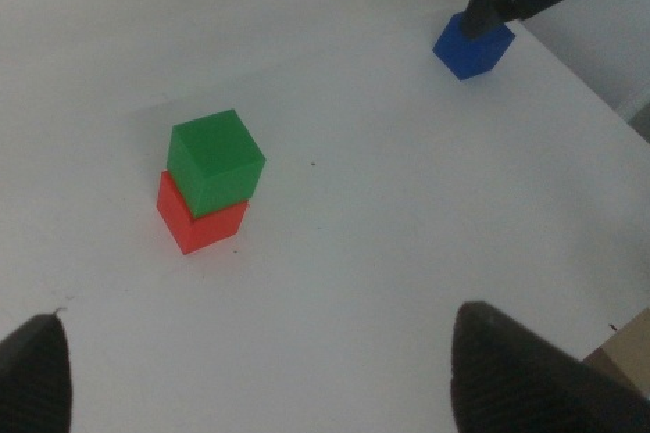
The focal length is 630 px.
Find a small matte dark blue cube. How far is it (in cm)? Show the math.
Pixel: (470, 56)
Opposite edges: (446, 27), (496, 62)
Size in the image = √((496 − 446)² + (62 − 27)²) = 61 px
Real size ≈ 6.4 cm
Distance from the camera = focal length × real size / size in the image = 630 × 6.4 / 61 = 66.1 cm
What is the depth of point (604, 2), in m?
0.82
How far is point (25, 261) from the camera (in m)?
0.47
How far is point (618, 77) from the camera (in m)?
0.84
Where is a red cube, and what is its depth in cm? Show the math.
Pixel: (199, 232)
Opposite edges: (157, 205), (233, 234)
Size in the image = √((233 − 157)² + (234 − 205)²) = 81 px
Real size ≈ 6.5 cm
Distance from the camera = focal length × real size / size in the image = 630 × 6.5 / 81 = 50.6 cm
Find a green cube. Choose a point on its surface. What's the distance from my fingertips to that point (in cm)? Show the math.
Where the fingertips would meet: at (266, 347), depth ≈ 11.9 cm
Green cube: at (217, 158), depth ≈ 42.6 cm
Ahead = object depth − fingertip depth = 42.6 − 11.9 = 30.7 cm
Right of the fingertips ≈ -2.4 cm
Down from the fingertips ≈ -5.4 cm
Total distance = √(ahead² + right² + down²) = √(30.7² + (-2.4)² + (-5.4)²) = 31.3 cm
